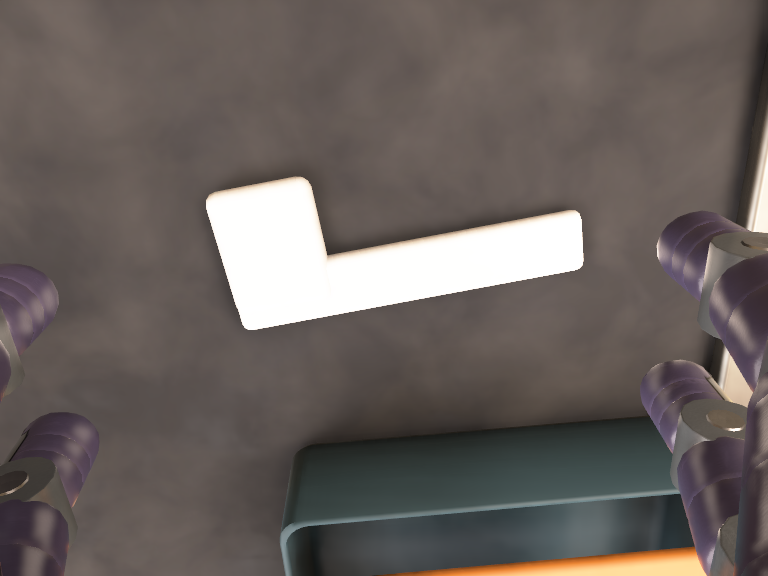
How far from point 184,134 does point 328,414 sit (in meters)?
0.131

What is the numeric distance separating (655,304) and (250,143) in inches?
7.03

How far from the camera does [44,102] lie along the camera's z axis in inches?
7.71

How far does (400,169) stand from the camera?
0.691 ft

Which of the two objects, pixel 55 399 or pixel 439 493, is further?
pixel 55 399

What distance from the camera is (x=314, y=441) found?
0.254 m

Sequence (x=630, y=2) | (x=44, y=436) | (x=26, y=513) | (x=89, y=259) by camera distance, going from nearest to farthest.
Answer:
(x=26, y=513), (x=44, y=436), (x=630, y=2), (x=89, y=259)

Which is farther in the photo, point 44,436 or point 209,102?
point 209,102

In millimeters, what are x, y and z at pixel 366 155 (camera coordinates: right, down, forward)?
(-7, -50, 208)

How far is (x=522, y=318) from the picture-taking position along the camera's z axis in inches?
9.30

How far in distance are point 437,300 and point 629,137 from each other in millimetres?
96

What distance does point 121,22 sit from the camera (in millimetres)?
188

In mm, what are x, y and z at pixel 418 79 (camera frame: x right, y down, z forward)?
(12, -75, 199)

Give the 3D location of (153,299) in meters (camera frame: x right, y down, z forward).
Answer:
(-0.093, 0.005, 0.225)

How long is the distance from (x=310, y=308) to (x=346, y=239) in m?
0.031

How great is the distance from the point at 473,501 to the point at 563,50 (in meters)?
0.169

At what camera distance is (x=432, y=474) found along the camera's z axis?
0.226 meters

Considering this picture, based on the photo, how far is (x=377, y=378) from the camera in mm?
243

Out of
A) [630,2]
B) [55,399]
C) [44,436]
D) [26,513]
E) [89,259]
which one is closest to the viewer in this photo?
[26,513]

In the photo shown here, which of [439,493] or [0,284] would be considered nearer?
[0,284]

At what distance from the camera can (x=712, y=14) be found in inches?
7.73

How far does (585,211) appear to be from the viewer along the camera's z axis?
22.0 centimetres

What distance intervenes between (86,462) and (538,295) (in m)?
0.173
